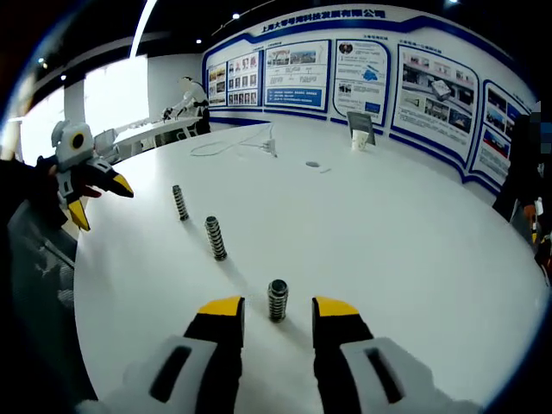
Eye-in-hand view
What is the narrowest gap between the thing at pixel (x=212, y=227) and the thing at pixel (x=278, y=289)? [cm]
8.9
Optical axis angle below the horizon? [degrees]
34
